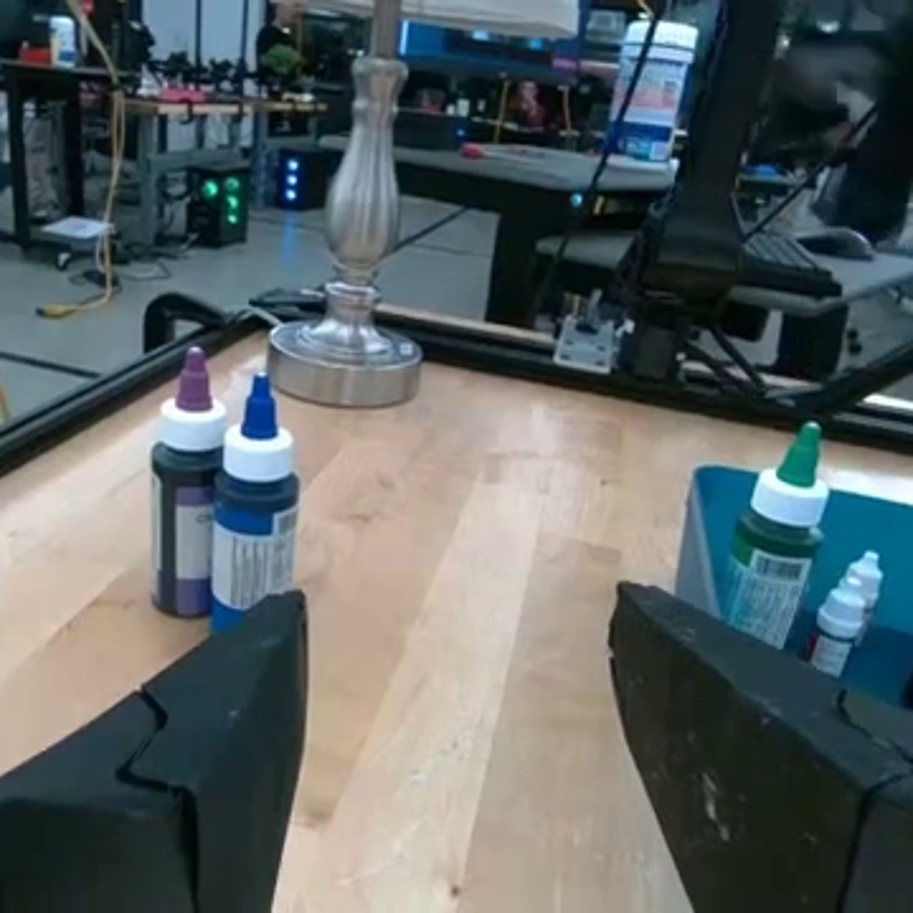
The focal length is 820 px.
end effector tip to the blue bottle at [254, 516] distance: 22.4 centimeters
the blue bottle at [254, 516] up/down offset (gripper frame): 7.5 centimeters down
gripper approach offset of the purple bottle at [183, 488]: 22.1 centimeters
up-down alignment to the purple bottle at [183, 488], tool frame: 7.1 centimeters down
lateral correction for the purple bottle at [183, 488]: 9.1 centimeters left
